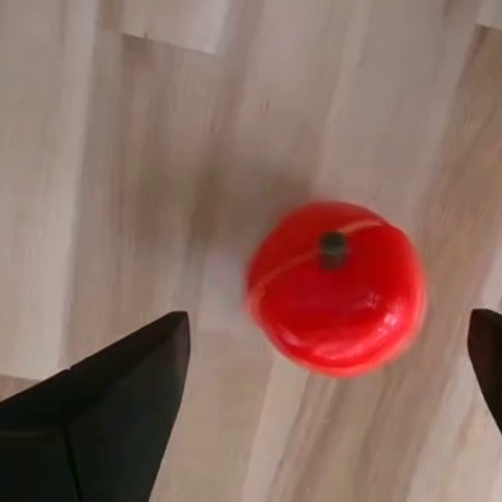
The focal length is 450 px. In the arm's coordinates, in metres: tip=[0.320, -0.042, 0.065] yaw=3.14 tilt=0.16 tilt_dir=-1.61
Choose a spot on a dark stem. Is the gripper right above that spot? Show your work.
Dark stem: pixel (332, 248)
Going straight down, the gripper lands at: (326, 301)
Offset right in the picture ≈ 0.002 m
Offset up in the picture ≈ 0.015 m
Picture right, in the arm's axes = (cos(yaw), sin(yaw)) = (cos(3.14), sin(3.14)) = (-1.000, 0.002)
Picture up, in the arm's axes = (-sin(yaw), cos(yaw)) = (-0.002, -1.000)
Move = offset right × picture right + offset up × picture up = 0.002 × (-1.000, 0.002) + 0.015 × (-0.002, -1.000) = (-0.002, -0.015) m
New position = tip + move = (0.320, -0.042) + (-0.002, -0.015) = (0.318, -0.057) m
Length of the move = √((-0.002)² + (-0.015)²) = 0.015 m
Lined up (within 0.02 m)? 0.015 < 0.02, so yes
